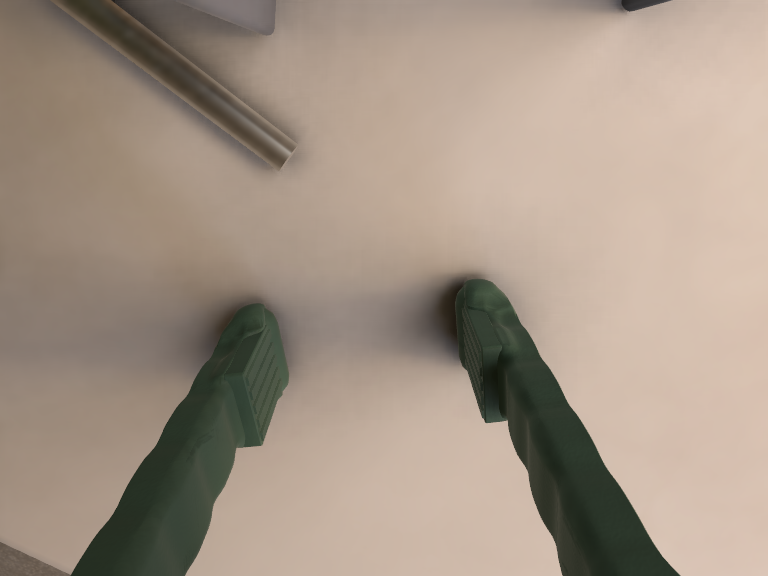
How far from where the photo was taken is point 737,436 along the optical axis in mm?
197

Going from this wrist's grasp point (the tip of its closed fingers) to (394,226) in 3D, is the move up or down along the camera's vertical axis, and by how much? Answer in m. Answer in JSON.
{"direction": "up", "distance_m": 0.037}

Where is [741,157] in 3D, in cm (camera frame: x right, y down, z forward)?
(11.1, -4.0, 15.7)

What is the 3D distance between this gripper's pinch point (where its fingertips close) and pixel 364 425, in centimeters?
4.0

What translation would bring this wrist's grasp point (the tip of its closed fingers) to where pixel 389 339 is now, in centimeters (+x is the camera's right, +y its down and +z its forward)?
(0.7, 0.1, 0.5)

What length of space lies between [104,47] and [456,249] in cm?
12.0

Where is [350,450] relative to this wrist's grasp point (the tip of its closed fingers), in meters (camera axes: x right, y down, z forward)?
(-0.008, 0.047, 0.023)

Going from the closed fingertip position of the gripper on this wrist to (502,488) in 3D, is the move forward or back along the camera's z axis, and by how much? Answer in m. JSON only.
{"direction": "forward", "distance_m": 0.031}

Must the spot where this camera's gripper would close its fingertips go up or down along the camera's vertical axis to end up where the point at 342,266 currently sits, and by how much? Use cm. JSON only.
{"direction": "up", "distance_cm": 2.4}

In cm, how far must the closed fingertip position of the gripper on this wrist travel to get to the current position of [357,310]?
1.0

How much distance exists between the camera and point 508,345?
0.446 feet

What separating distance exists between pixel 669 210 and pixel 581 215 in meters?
0.028

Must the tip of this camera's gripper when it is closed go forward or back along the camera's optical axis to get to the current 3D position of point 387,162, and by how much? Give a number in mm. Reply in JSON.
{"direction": "back", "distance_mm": 19}

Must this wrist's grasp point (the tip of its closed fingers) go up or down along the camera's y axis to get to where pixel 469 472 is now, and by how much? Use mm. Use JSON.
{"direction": "down", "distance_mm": 57}

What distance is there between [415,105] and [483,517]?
166 mm

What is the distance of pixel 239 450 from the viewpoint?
199 mm

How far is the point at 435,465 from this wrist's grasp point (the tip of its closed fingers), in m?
0.065

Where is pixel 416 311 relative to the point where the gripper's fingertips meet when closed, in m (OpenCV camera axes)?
(0.016, -0.009, 0.001)

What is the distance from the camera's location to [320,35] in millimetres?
144

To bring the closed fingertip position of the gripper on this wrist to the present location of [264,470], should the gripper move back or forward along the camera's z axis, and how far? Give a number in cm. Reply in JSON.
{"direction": "forward", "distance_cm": 2.7}
